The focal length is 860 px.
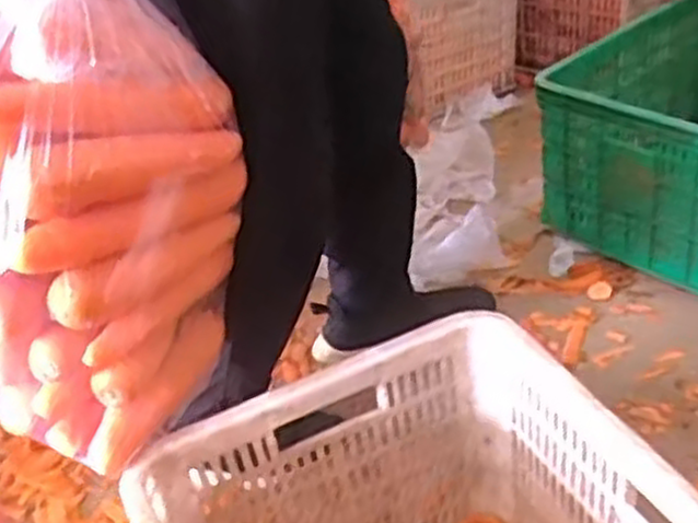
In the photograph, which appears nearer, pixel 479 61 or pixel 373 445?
pixel 373 445

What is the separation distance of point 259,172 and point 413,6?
1.036 meters

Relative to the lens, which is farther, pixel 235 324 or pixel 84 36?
pixel 235 324

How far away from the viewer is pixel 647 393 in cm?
106.1

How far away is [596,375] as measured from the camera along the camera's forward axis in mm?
1096

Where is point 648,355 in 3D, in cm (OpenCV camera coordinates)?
(39.4, 12.3, 111.6)

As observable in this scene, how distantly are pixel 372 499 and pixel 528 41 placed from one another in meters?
1.422

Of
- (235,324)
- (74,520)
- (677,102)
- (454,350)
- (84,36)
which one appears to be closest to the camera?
(84,36)

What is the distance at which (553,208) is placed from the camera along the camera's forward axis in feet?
4.384

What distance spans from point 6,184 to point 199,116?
6.01 inches

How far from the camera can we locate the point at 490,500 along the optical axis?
889 millimetres

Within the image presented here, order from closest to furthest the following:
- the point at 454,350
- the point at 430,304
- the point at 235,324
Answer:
the point at 454,350
the point at 235,324
the point at 430,304

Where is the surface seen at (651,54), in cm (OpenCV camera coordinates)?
(50.1, -34.3, 141.7)

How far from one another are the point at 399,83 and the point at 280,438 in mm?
454

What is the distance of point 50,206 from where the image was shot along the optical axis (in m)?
0.587

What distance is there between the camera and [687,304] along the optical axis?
119.6 cm

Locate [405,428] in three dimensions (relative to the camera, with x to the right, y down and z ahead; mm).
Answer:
(53, 155, 792)

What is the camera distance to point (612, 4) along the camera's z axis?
5.868ft

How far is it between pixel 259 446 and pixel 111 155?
0.278 metres

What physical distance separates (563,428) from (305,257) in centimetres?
37.3

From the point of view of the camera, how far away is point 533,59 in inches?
78.97

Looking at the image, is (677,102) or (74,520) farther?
(677,102)

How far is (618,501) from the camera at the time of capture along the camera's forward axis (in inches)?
25.74
